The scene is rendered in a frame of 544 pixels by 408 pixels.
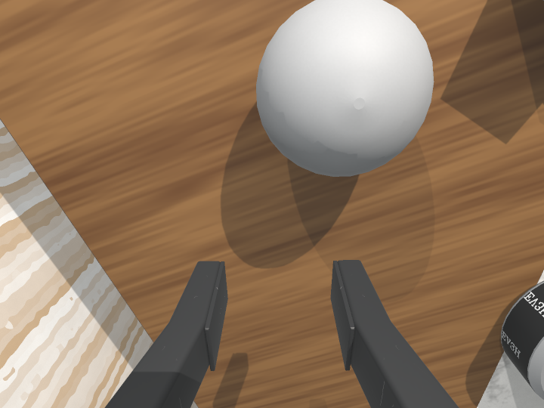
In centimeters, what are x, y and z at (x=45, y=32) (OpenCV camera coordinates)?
(-10.4, -7.9, 15.9)

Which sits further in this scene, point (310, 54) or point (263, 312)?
point (263, 312)

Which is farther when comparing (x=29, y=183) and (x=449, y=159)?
(x=29, y=183)

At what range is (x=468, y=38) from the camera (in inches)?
6.25

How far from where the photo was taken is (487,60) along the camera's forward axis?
0.162 meters

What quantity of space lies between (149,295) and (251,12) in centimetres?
17.2

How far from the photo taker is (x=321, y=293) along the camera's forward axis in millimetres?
218

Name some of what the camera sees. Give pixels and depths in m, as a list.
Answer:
- ball (344, 85): 0.105 m

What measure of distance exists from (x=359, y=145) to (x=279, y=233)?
0.316ft

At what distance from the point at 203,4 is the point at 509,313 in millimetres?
246

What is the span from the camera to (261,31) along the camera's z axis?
15.8 centimetres

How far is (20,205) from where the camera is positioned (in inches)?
14.84

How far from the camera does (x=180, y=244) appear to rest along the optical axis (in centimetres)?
20.4

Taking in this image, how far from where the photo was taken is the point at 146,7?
15.5 cm

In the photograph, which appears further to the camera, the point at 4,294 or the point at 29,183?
the point at 29,183

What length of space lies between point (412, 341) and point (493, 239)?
0.086 meters

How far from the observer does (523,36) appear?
0.158 m

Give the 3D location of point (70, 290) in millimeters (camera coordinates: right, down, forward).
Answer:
(-236, 101, 405)
